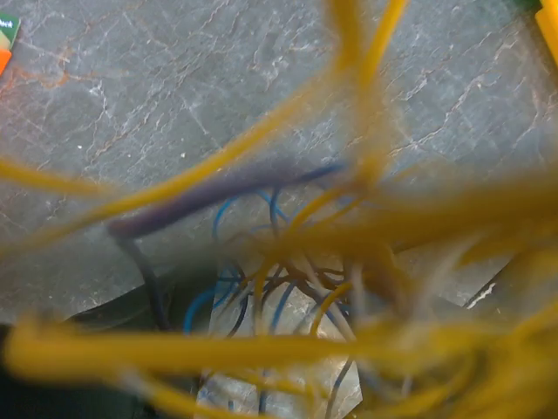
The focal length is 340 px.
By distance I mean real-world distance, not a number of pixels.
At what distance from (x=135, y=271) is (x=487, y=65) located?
1.194 ft

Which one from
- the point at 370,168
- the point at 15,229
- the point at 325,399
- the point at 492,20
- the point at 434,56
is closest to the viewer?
the point at 15,229

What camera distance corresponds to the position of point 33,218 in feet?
0.661

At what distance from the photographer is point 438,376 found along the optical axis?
0.058 meters

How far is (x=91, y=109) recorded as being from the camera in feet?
0.717

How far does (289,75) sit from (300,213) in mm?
108

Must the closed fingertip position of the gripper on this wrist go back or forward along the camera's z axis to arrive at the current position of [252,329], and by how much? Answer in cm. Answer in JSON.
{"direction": "forward", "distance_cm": 8.4}

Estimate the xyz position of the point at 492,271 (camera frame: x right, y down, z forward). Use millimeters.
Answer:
(184, 54, 301)

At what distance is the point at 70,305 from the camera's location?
0.201 metres

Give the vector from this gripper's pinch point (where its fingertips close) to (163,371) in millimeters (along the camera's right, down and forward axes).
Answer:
(-26, 18, -69)

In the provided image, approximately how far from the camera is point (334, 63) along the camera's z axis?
27.8 cm

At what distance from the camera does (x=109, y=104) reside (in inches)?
8.75

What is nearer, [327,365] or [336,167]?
[327,365]

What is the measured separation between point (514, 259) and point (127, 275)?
32.5 cm

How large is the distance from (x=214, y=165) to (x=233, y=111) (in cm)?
4.3

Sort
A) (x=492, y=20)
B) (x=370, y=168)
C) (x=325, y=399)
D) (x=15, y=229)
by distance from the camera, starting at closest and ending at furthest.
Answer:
1. (x=15, y=229)
2. (x=325, y=399)
3. (x=370, y=168)
4. (x=492, y=20)

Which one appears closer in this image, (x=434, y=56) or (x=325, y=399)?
(x=325, y=399)

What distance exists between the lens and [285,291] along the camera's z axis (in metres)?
0.242

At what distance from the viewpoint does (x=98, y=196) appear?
0.213 meters

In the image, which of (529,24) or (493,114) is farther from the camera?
(529,24)

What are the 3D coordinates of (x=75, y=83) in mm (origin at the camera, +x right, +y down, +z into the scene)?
(-135, -82, 218)

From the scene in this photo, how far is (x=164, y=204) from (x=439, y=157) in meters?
0.232

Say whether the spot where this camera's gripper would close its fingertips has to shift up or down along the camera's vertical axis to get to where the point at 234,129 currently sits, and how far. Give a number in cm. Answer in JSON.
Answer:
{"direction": "up", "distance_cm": 7.7}

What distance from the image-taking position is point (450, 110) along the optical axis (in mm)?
309

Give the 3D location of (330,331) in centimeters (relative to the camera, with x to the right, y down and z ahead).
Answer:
(3.5, 9.0, 25.5)

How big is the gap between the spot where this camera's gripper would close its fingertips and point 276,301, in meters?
0.100

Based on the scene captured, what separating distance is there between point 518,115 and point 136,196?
358 millimetres
